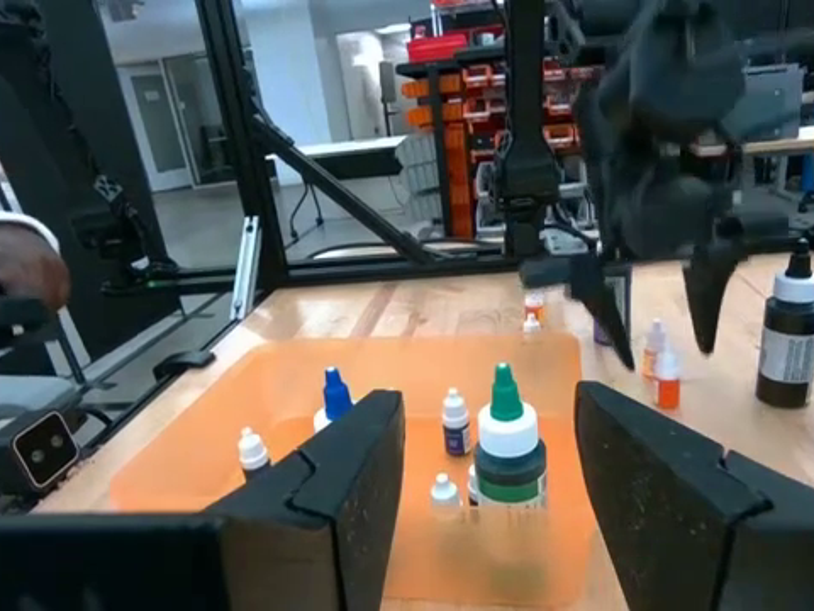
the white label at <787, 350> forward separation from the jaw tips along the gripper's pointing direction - 250 millimeters
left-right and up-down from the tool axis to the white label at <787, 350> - 233 millimeters right, 106 millimeters down
